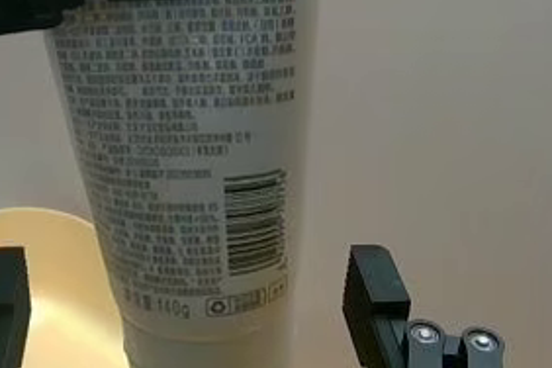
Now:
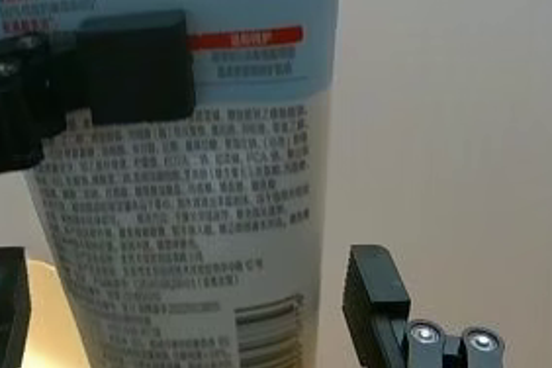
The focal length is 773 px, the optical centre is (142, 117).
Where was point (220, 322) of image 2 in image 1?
[210, 188]
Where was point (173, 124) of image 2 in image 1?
[177, 5]
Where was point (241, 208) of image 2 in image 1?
[233, 84]
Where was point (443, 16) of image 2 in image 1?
out of view
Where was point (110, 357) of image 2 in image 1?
[111, 222]
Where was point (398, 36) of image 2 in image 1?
[422, 3]
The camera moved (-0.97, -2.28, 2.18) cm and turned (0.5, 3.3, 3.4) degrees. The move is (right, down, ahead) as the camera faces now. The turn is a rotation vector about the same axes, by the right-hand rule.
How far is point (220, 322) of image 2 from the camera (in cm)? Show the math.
Match in image 1: (210, 188)
Lens distortion: small
With the camera's turn undone = (210, 188) rotated by (-0.5, -3.3, -3.4) degrees = (170, 192)
Disparity in y = 192 - 322 = -130 px
Pixels from centre = 192 - 117 = 75 px
Depth = (focal length × move down - pixels from centre × move ahead) / disparity = (773 × (-2.28) - 75 × 2.18) / (-130) = (-1762.44 - 163.5) / (-130) = -1925.94 / (-130) = 14.8 cm
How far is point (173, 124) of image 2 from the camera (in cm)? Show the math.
Match in image 1: (177, 5)
Lens distortion: small
With the camera's turn undone = (177, 5) rotated by (-0.5, -3.3, -3.4) degrees = (126, 11)
Disparity in y = 11 - 124 = -113 px
Pixels from centre = 11 - 117 = -106 px
Depth = (focal length × move down - pixels from centre × move ahead) / disparity = (773 × (-2.28) - (-106) × 2.18) / (-113) = (-1762.44 - (-231.08)) / (-113) = -1531.36 / (-113) = 13.6 cm
